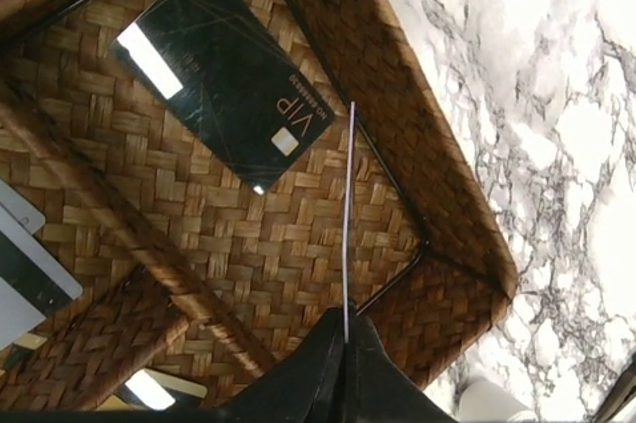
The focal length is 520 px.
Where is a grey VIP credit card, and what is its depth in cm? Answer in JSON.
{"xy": [198, 49], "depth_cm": 21.2}
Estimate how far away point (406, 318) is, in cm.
26.2
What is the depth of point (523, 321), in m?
0.358
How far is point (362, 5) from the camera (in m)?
0.174
